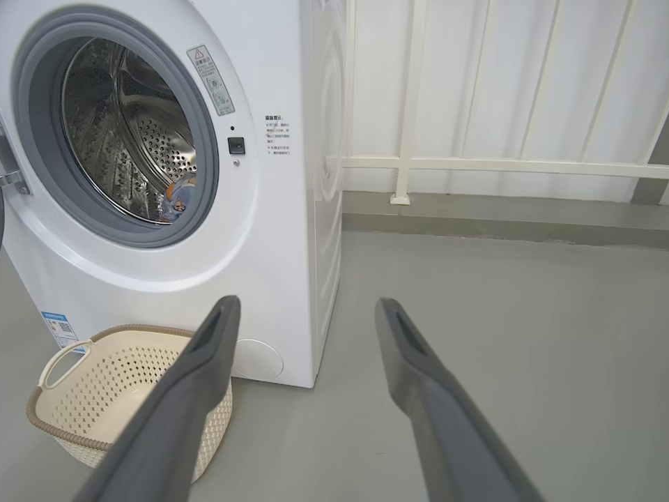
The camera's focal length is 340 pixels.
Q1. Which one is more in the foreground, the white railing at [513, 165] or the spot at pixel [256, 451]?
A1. The spot at pixel [256, 451].

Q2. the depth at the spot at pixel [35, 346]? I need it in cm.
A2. 71.6 centimeters.

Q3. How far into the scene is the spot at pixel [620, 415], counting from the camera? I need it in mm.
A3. 585 millimeters.

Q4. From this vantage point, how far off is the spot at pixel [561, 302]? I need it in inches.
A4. 34.0 inches.

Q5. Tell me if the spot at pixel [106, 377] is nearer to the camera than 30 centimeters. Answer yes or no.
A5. No.

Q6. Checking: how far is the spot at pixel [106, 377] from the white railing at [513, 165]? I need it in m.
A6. 1.192 meters.

